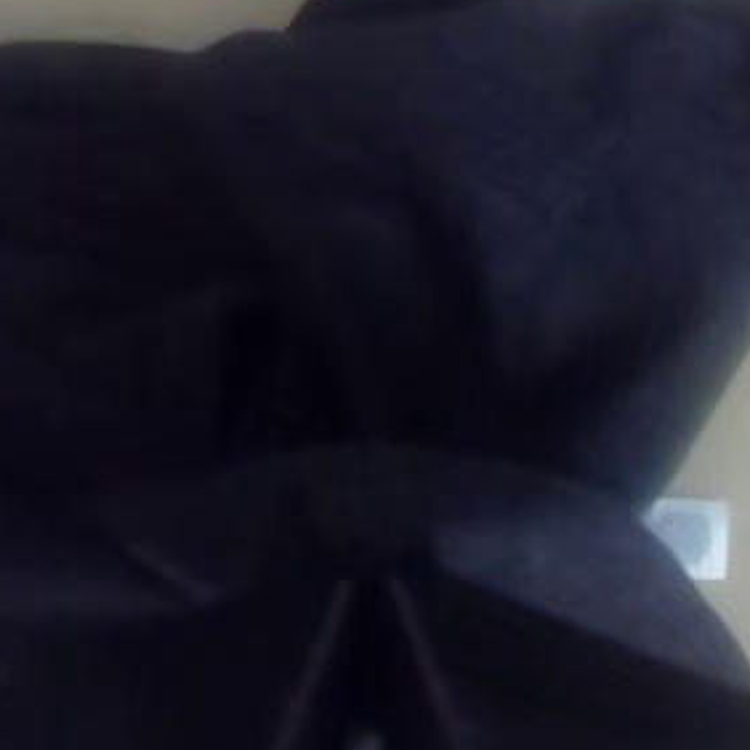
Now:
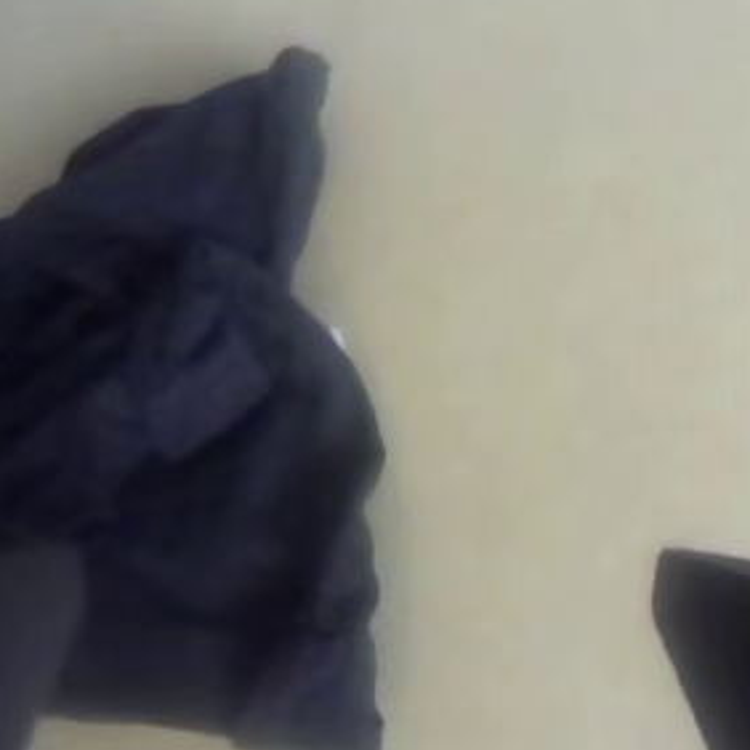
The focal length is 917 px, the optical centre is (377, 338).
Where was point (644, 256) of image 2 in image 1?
out of view
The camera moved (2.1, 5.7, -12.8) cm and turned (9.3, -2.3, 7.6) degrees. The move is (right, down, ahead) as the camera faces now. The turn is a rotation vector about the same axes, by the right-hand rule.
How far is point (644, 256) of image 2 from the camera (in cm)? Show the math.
Same point in image 1: out of view, so can't triangulate
Depth ≈ 28.8 cm
